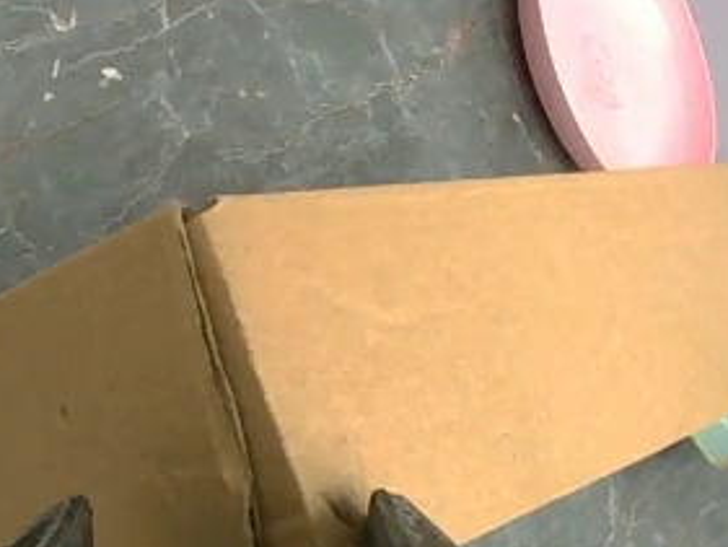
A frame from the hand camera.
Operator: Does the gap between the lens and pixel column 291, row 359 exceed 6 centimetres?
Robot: yep
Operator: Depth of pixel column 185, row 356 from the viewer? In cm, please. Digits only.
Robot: 14.2
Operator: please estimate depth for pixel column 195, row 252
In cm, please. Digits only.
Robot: 14.2
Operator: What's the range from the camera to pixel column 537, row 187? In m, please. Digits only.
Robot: 0.209
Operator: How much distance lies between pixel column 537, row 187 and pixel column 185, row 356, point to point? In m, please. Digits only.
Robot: 0.093
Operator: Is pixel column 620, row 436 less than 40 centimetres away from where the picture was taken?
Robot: yep
